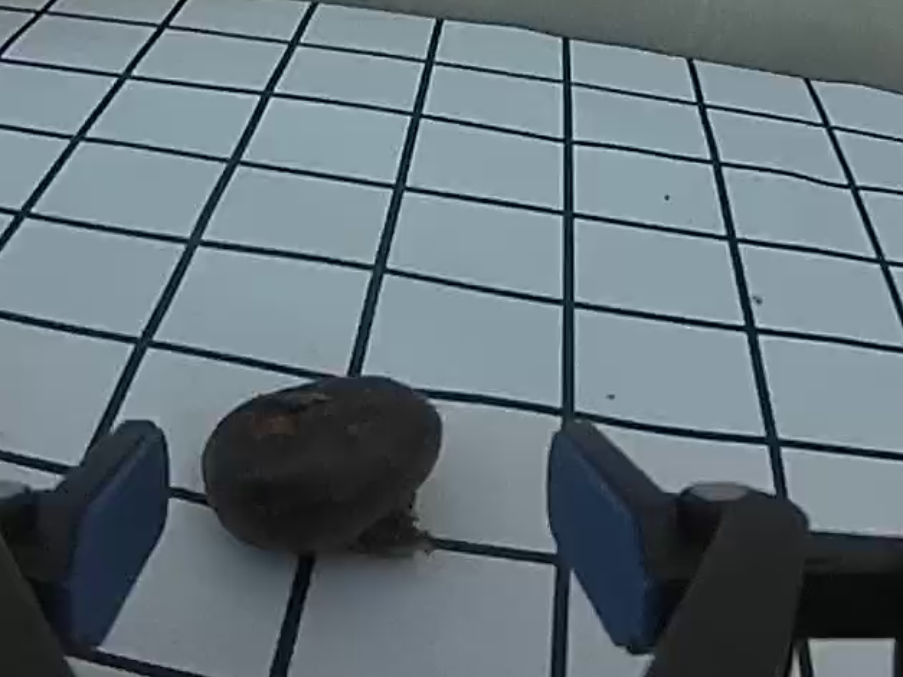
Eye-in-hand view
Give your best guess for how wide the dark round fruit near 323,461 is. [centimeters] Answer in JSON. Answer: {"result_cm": 4.2}
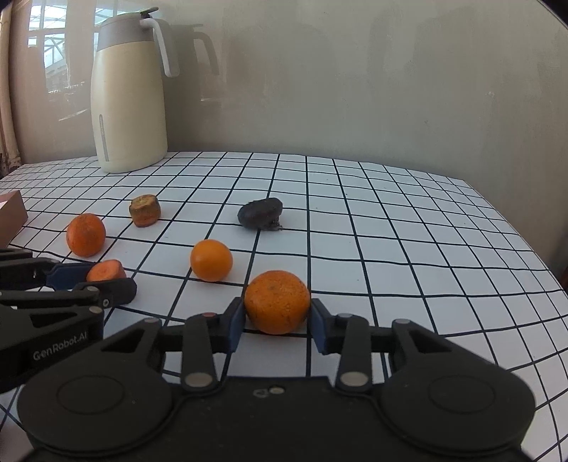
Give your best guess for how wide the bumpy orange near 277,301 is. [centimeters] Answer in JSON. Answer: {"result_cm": 3.5}
